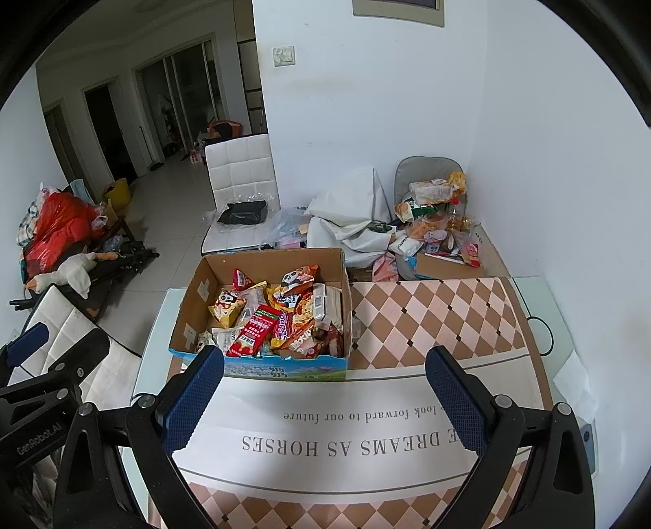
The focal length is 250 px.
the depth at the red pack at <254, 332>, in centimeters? Roughly 53.4 centimeters.
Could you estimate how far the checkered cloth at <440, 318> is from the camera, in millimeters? Its depth is about 588 millimeters.
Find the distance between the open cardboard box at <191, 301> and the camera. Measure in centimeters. It's 54.4 centimeters away.
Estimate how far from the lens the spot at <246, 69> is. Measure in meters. The depth is 2.701 meters.
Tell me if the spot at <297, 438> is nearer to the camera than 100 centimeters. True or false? true
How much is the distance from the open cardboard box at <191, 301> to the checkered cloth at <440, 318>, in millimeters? About 617 millimeters apart.
